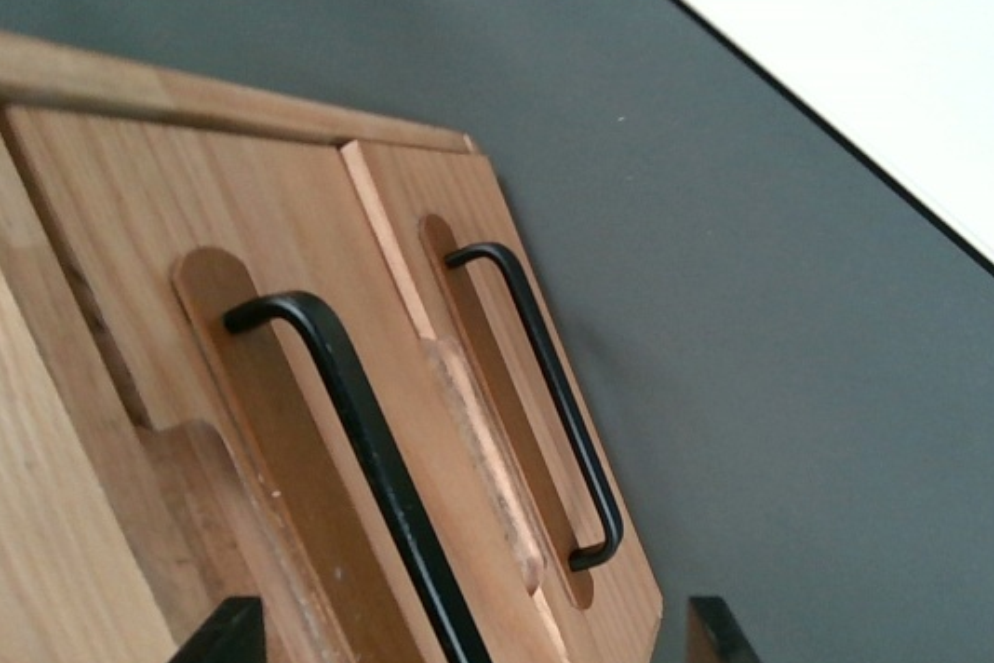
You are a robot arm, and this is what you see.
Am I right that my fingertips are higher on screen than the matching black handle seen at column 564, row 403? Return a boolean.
false
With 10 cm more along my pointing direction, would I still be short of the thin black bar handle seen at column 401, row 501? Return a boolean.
false
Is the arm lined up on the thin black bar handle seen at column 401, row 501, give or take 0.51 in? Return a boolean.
false
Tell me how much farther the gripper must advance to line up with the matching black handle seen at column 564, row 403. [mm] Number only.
192
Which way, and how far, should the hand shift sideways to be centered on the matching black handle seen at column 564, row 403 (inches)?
right: 1.3
